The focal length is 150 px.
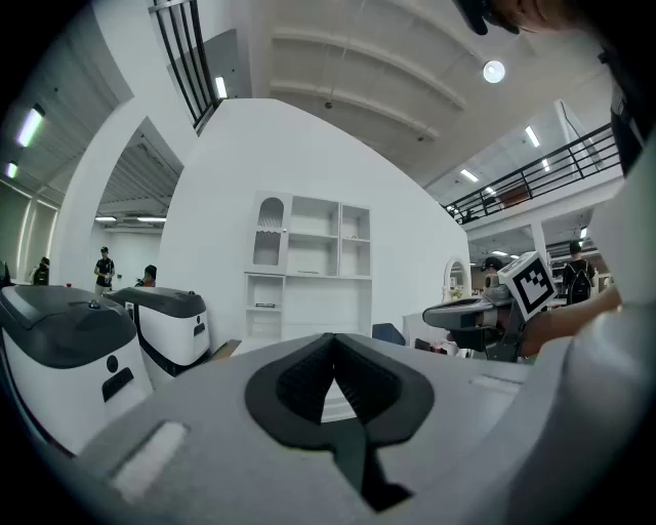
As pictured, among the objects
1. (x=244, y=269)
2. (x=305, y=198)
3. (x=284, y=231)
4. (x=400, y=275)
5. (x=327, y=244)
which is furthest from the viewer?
(x=400, y=275)

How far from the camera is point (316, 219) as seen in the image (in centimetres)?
145.9

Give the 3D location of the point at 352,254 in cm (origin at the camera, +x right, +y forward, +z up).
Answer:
(21.5, 149.7, 4.1)

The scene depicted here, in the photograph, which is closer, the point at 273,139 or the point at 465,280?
the point at 273,139

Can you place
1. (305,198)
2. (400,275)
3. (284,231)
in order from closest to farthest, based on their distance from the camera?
(284,231), (305,198), (400,275)

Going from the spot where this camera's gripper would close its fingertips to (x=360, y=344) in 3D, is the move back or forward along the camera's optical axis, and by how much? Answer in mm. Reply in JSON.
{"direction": "back", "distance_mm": 19}

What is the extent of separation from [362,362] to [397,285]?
5.491ft

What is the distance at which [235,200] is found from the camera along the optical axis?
1281mm

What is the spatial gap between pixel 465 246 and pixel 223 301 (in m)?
3.27

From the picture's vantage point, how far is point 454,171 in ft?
11.93

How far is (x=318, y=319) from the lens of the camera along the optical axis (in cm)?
134.3

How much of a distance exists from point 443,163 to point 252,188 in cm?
529.6

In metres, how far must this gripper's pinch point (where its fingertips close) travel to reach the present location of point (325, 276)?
1.05

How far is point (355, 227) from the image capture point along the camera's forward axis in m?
1.55

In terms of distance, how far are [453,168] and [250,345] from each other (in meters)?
5.83

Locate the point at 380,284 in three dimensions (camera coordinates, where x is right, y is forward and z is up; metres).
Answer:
(0.517, 1.524, -0.261)

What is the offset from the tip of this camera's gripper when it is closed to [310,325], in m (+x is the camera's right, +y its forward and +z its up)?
(-0.185, 1.193, -0.537)

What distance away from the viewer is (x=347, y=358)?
8.7 cm

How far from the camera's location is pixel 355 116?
345.4cm

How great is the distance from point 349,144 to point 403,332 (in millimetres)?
2338

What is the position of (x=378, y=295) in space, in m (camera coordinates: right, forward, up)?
(0.492, 1.503, -0.373)

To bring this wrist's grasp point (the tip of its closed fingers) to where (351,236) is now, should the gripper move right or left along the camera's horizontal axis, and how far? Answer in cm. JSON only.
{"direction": "right", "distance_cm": 20.3}

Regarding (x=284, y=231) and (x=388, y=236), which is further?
(x=388, y=236)

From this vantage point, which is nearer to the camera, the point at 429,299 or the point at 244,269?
the point at 244,269

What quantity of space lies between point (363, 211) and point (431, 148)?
16.194 ft

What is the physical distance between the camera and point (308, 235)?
3.906 feet

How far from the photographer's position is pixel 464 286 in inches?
73.44
